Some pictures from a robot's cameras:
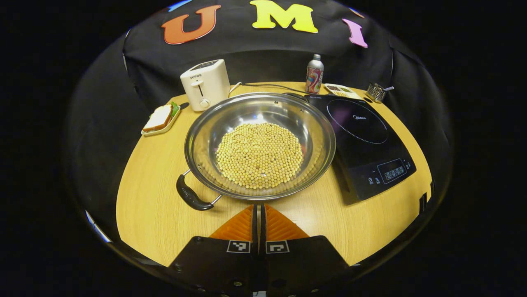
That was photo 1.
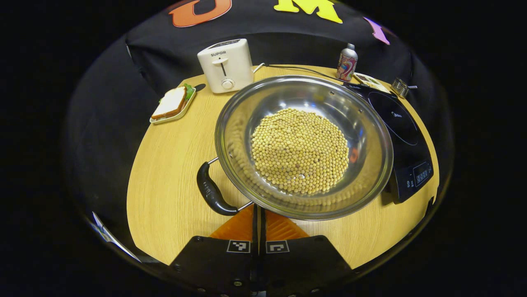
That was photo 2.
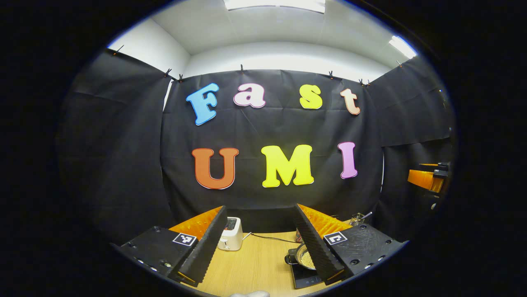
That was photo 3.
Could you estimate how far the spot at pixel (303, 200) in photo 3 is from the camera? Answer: about 29.6 inches
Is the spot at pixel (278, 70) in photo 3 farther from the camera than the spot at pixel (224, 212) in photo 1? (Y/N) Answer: Y
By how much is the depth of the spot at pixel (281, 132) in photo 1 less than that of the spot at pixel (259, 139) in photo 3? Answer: 20.3 inches
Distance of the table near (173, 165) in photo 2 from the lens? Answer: about 8.6 inches
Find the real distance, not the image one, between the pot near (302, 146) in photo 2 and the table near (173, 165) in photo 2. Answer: about 9.8 inches
